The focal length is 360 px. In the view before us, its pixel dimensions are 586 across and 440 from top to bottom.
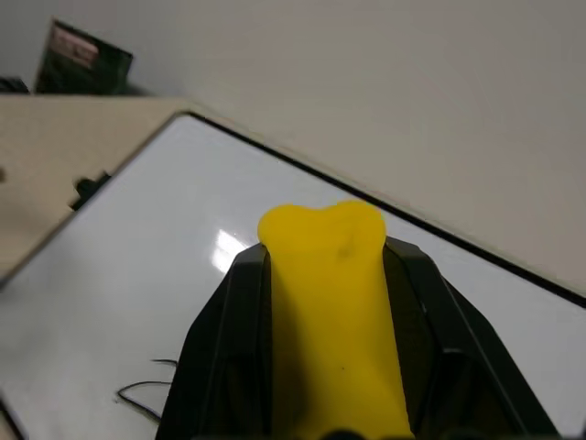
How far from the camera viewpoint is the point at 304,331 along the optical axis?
87mm

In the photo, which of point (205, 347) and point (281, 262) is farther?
point (281, 262)

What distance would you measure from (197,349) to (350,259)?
45mm

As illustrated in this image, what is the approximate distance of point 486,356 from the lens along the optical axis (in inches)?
2.39

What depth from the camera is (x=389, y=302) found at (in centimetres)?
8.8

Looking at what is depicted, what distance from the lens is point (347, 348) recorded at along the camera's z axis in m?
0.083

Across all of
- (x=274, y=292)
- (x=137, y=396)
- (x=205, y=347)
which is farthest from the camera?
(x=137, y=396)

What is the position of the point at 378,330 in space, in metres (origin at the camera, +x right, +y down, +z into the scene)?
(0.021, 0.026, 0.085)

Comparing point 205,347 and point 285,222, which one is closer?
point 205,347

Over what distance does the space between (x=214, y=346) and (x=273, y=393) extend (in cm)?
2.6

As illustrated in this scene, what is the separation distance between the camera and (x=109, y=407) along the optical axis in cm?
16.0

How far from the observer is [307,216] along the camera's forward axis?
0.101 metres

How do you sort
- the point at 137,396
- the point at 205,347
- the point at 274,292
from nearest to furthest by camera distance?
1. the point at 205,347
2. the point at 274,292
3. the point at 137,396

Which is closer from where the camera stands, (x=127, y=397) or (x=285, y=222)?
(x=285, y=222)

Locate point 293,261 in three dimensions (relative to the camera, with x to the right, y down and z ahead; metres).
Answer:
(0.001, 0.011, 0.094)

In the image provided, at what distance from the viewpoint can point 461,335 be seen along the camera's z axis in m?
0.063

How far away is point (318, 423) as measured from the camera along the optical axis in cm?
7.8

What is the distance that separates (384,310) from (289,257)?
2.7 centimetres

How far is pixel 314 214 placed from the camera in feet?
0.331

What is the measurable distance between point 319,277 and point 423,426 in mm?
39

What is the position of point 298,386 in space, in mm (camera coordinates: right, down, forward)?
(2, 38, 82)
